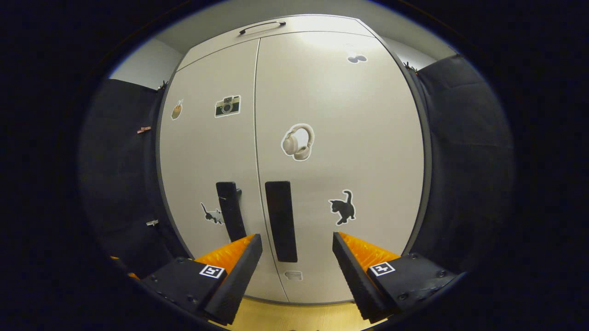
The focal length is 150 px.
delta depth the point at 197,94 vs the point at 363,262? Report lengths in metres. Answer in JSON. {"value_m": 0.133}
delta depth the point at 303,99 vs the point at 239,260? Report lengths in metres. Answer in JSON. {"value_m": 0.104}
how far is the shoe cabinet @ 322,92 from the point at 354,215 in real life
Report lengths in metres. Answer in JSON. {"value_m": 0.211}
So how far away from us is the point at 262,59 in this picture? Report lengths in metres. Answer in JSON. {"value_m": 0.188}
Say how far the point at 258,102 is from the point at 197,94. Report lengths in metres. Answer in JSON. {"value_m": 0.149}
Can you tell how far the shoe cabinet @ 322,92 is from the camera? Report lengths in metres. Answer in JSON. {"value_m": 0.184}
